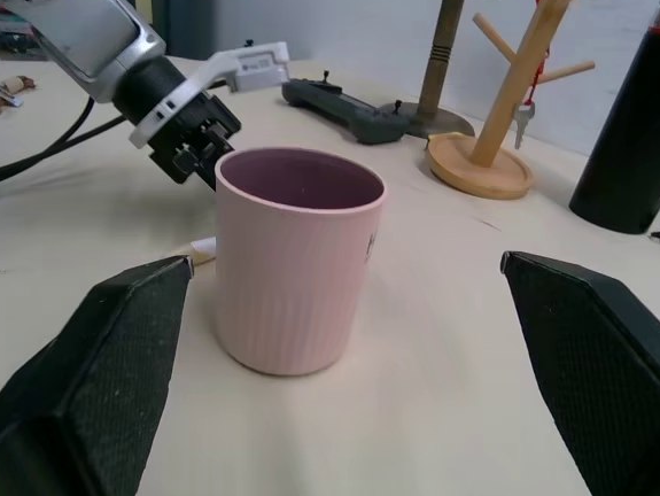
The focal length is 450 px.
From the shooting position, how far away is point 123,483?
0.220 feet

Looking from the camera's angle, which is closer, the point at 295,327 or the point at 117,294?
the point at 117,294

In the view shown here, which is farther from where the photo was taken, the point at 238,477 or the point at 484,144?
the point at 484,144

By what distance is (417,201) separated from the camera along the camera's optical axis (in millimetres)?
450

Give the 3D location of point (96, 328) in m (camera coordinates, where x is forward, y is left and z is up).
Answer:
(0.066, 0.034, -0.012)

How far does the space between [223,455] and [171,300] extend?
129 millimetres

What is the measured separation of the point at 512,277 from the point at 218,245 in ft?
0.50

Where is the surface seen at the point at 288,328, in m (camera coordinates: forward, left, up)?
(0.216, 0.019, -0.038)

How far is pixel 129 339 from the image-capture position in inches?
2.79

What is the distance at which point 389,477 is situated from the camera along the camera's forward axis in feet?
0.64

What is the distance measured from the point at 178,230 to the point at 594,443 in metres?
0.31

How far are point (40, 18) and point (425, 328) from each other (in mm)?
291

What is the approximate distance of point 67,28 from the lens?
26.3 centimetres

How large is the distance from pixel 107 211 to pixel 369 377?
0.774 ft

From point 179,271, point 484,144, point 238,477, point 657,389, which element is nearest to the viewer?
point 657,389

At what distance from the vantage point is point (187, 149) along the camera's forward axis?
289 mm

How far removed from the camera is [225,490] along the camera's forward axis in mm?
180

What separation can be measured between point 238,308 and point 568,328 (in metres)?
0.16

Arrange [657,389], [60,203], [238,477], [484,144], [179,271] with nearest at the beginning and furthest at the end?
[657,389]
[179,271]
[238,477]
[60,203]
[484,144]

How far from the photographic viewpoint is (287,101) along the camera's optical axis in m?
0.68

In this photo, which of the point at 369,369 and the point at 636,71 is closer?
the point at 369,369

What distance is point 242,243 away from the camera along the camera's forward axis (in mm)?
200

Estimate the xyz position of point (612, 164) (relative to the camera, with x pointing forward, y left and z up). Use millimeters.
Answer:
(452, -286, 84)
